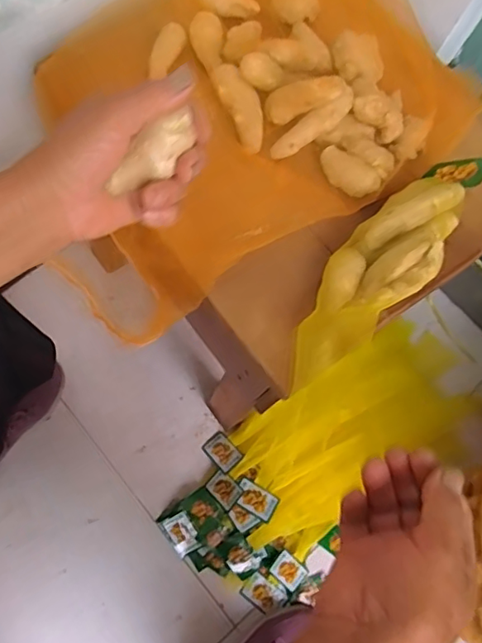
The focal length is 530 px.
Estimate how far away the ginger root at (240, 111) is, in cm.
50.1
